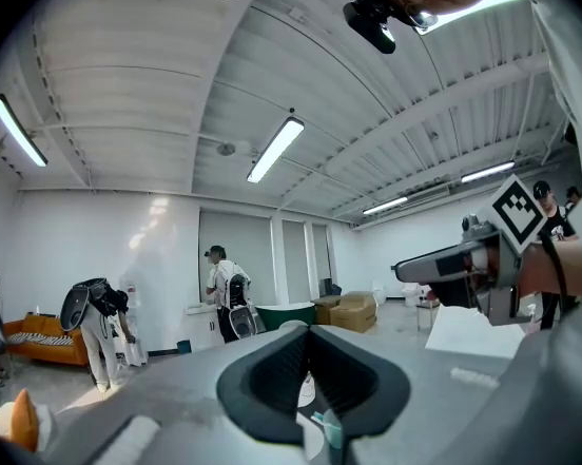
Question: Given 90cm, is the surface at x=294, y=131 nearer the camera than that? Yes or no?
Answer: no

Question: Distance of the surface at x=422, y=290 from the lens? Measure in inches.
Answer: 120.9

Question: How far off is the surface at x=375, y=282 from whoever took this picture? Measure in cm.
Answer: 414.9

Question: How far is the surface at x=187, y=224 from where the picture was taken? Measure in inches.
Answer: 99.9

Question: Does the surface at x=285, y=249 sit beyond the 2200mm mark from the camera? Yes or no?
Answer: yes

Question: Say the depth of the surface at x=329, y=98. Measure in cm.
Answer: 131.8

